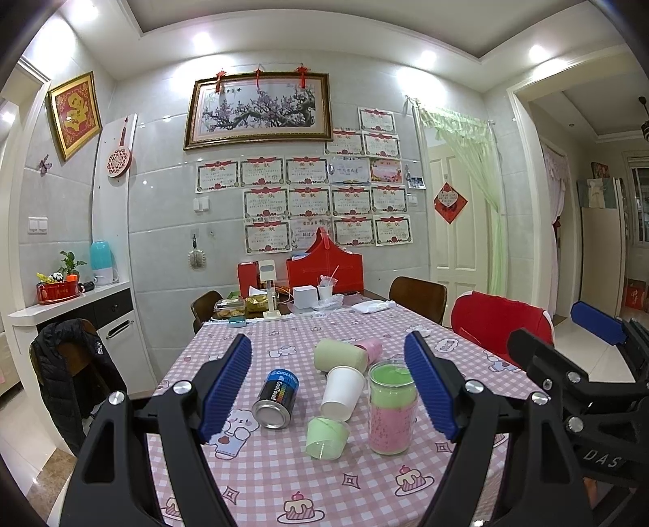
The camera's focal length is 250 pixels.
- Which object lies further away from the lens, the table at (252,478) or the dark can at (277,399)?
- The dark can
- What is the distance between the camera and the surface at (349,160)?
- 59.6 in
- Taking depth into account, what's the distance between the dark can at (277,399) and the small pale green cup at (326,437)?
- 4.4 in
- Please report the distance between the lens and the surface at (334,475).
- 9.8 in
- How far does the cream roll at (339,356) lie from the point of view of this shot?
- 19.9 in
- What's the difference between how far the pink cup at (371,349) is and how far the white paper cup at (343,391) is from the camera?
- 6.8 in
